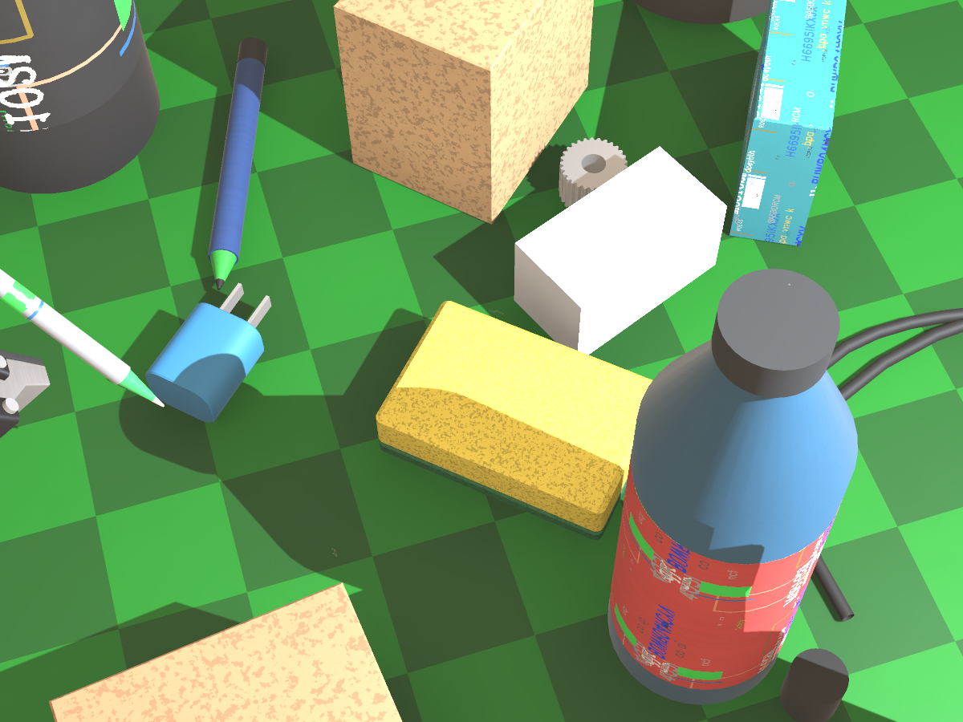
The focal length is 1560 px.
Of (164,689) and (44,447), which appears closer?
(164,689)

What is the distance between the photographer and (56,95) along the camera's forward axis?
60.4 centimetres

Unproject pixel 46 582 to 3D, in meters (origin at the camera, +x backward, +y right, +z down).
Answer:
(-0.557, -0.155, 0.079)

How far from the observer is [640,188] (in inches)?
23.60

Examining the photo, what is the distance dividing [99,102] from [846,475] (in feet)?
1.136

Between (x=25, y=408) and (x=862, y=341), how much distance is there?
1.057 ft

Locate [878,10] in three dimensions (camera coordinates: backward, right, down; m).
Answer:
(-0.700, 0.178, -0.157)

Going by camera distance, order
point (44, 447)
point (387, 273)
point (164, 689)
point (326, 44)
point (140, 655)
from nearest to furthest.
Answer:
point (164, 689), point (140, 655), point (44, 447), point (387, 273), point (326, 44)

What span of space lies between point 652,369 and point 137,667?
23.3 cm

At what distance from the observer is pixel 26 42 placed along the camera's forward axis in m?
0.577

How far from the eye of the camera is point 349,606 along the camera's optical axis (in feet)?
1.568

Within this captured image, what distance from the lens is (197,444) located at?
586 mm

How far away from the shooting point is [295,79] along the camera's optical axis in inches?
26.83

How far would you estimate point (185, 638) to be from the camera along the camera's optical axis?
1.789ft

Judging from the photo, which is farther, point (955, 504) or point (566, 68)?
point (566, 68)

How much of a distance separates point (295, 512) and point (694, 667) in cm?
15.9

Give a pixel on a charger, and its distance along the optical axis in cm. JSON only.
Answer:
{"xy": [208, 358], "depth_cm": 57.9}

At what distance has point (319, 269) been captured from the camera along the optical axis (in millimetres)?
628

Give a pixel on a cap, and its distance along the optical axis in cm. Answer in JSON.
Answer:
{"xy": [814, 686], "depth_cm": 51.2}
